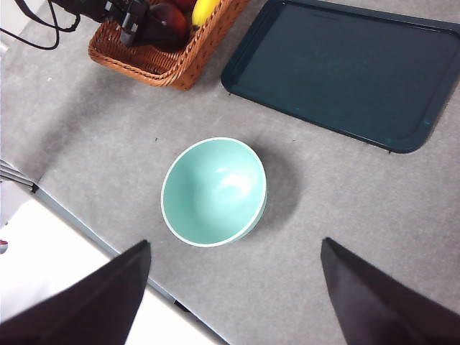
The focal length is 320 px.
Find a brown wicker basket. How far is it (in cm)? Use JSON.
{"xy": [155, 67], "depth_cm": 50.0}
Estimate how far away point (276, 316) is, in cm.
32.4
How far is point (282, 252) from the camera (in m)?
0.344
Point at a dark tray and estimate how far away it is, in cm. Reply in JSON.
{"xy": [368, 75], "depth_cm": 37.6}
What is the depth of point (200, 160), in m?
0.386
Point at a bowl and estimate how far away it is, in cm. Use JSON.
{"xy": [214, 185], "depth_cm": 39.9}
